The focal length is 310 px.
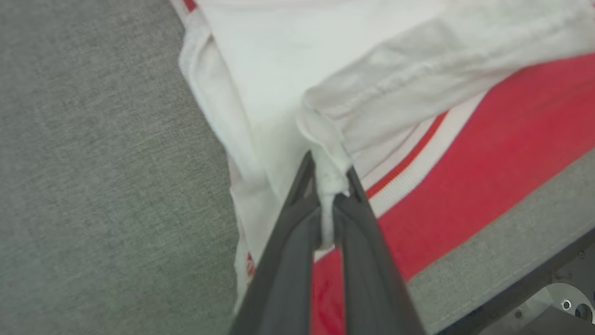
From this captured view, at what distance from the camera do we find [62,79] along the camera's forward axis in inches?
4.69

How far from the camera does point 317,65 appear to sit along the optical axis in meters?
0.111

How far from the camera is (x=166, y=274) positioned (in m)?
0.127

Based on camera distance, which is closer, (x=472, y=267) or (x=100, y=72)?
(x=100, y=72)

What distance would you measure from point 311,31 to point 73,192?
0.110 metres

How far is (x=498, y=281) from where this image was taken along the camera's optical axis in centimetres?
15.0

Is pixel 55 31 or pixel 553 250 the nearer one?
pixel 55 31

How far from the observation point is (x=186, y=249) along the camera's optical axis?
12.7 cm

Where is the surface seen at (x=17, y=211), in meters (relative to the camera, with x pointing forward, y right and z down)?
(0.120, -0.107, 0.017)

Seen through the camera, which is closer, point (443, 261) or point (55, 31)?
point (55, 31)

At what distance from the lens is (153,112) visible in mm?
122

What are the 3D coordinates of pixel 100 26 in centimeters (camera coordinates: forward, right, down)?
(11.9, -7.9, -5.6)

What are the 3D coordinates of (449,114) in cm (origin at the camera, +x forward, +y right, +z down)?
(12.7, 6.5, -2.3)

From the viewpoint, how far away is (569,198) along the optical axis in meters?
0.147

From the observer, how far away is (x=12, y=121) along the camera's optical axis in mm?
119

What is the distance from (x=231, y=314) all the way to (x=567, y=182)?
171mm

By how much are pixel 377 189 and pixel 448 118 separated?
4.4 cm

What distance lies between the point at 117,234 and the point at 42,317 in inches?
1.69

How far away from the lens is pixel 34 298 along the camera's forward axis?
12.3cm

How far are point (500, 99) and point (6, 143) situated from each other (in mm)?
206

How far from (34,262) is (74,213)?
0.078 feet
